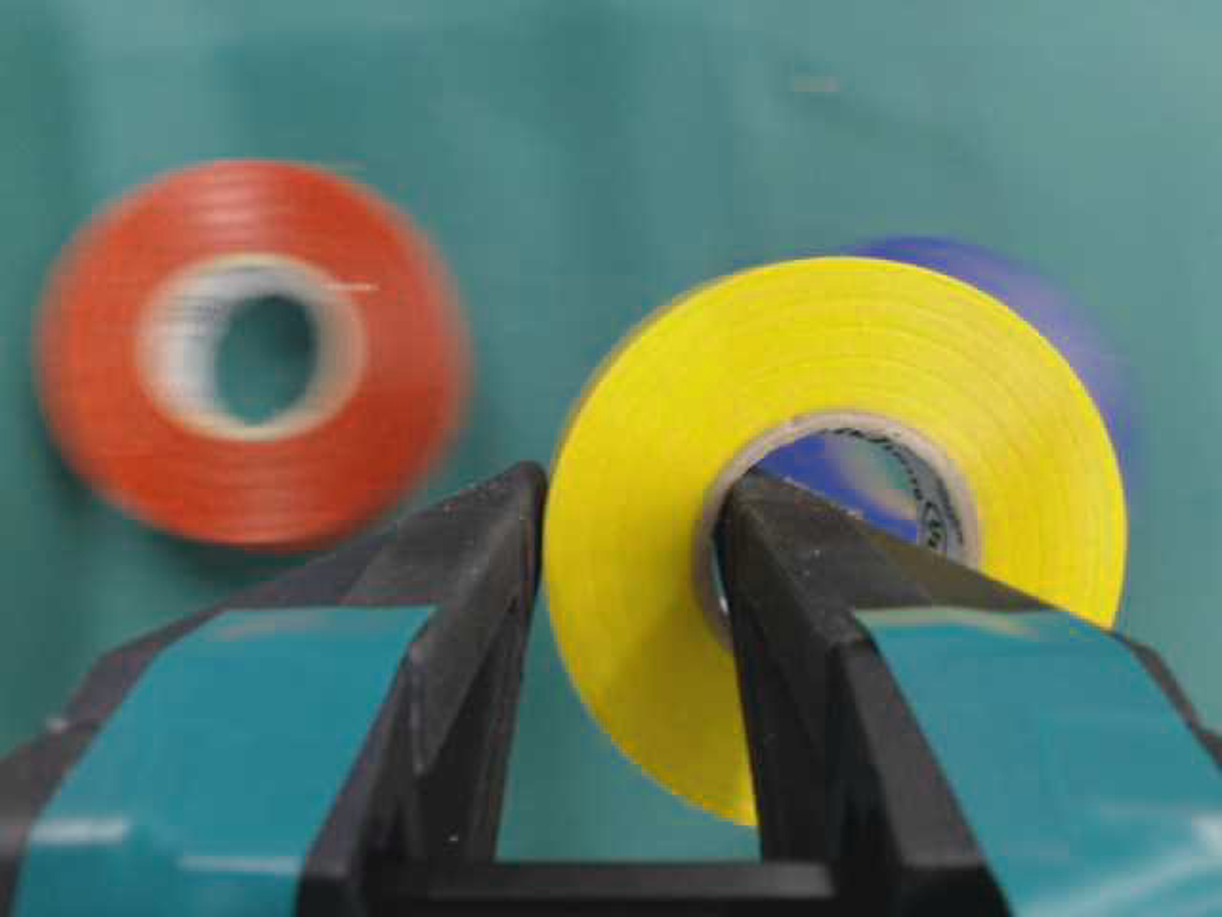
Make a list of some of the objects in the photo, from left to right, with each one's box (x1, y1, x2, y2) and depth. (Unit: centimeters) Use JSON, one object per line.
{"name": "red tape roll", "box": [40, 160, 468, 548], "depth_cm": 22.8}
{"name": "blue tape roll", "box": [758, 237, 1136, 543], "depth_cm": 22.5}

